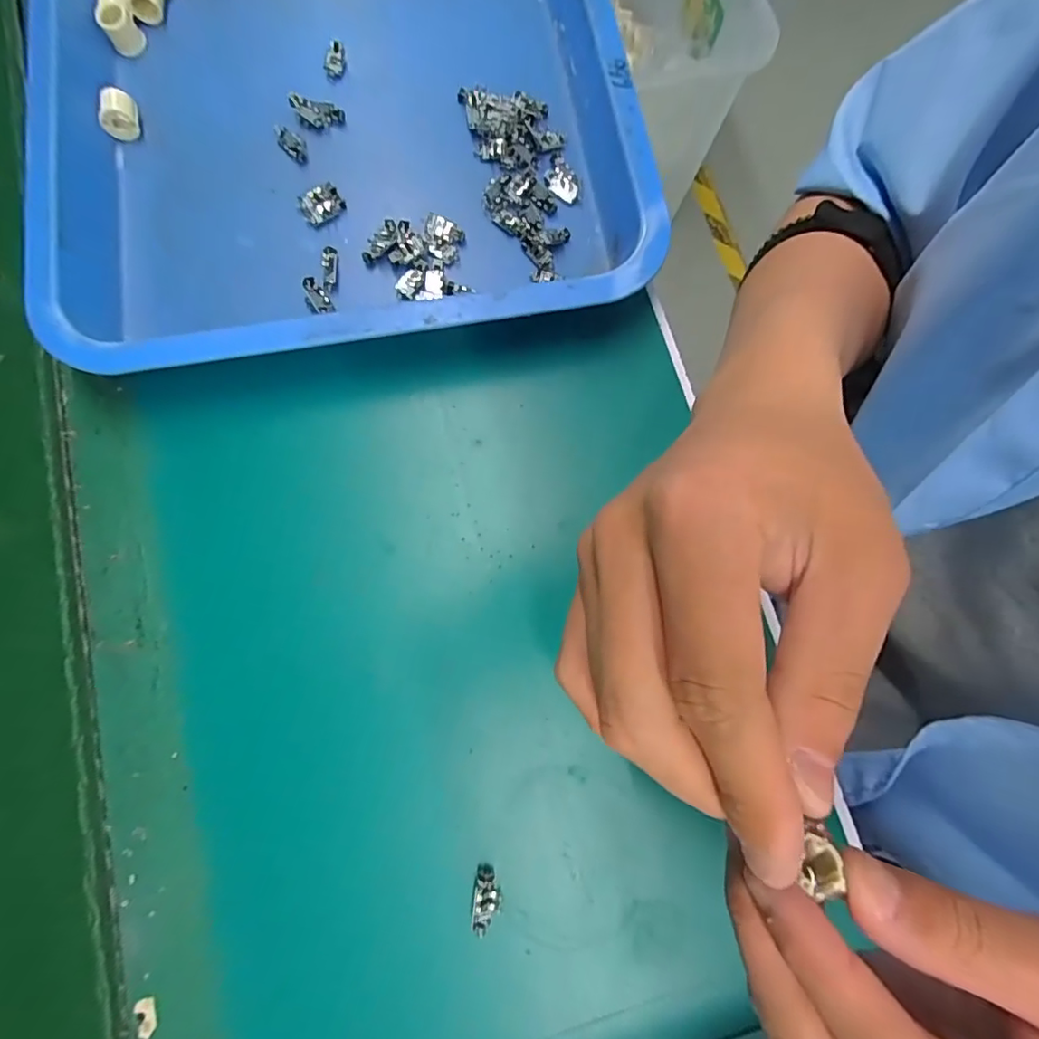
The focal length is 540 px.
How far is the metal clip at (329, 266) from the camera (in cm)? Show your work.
Edges: (329, 246), (329, 292)
True size ≈ 2.7 cm
Size in pixels = 292 − 246 = 46 px
Distance from the camera = focal length × true size ÷ size in pixels = 540 × 2.7 ÷ 46 = 31.7 cm
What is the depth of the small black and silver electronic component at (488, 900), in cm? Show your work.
Edges: (488, 863), (480, 937)
True size ≈ 3.5 cm
Size in pixels = √((488 − 480)² + (937 − 863)²) = 74 px
Distance from the camera = focal length × true size ÷ size in pixels = 540 × 3.5 ÷ 74 = 25.5 cm
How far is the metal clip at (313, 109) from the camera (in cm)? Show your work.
Edges: (289, 103), (345, 118)
True size ≈ 3.6 cm
Size in pixels = √((345 − 289)² + (118 − 103)²) = 58 px
Distance from the camera = focal length × true size ÷ size in pixels = 540 × 3.6 ÷ 58 = 33.5 cm
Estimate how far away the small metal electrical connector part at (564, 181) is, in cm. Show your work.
Edges: (549, 168), (577, 200)
True size ≈ 2.7 cm
Size in pixels = √((577 − 549)² + (200 − 168)²) = 43 px
Distance from the camera = focal length × true size ÷ size in pixels = 540 × 2.7 ÷ 43 = 33.9 cm
